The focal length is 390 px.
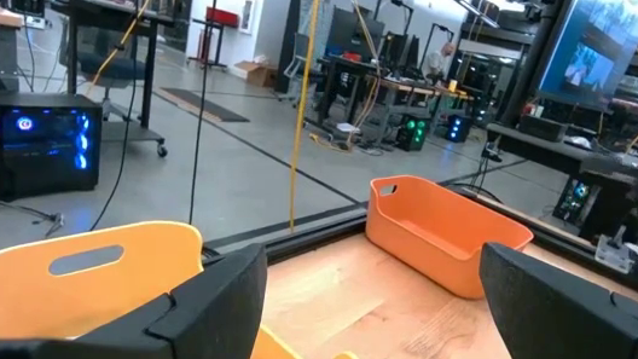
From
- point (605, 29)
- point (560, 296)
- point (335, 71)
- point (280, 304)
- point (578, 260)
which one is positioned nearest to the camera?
point (560, 296)

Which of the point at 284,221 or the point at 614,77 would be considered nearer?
the point at 614,77

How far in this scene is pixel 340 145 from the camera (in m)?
3.76

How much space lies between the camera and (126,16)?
2034 millimetres

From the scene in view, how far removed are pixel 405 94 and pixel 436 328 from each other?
12.722 ft

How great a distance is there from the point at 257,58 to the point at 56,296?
4.93 meters

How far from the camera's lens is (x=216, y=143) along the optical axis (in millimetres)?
2989

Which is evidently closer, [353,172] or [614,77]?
[614,77]

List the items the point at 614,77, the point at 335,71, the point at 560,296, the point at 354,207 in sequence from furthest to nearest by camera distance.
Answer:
the point at 335,71 > the point at 354,207 > the point at 614,77 > the point at 560,296

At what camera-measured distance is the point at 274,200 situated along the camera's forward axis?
228.7 centimetres

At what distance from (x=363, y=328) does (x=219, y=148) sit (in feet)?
8.75

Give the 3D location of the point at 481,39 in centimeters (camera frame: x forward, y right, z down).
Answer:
(373.4, 157.5, -135.7)

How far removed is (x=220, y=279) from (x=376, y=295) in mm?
356

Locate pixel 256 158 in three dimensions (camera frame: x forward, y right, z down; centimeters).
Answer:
(284.9, -44.5, -14.7)

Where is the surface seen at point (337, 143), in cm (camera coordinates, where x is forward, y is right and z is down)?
(377.9, 18.4, -34.7)

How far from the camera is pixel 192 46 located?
15.280ft

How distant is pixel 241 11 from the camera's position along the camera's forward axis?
15.881 ft

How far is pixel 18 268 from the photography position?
236 millimetres

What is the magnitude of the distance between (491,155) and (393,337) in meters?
0.97

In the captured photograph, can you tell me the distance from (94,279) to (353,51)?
3.91 meters

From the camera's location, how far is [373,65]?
11.606 ft

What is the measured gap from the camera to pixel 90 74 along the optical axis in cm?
222.8

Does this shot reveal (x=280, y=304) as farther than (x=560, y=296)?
Yes
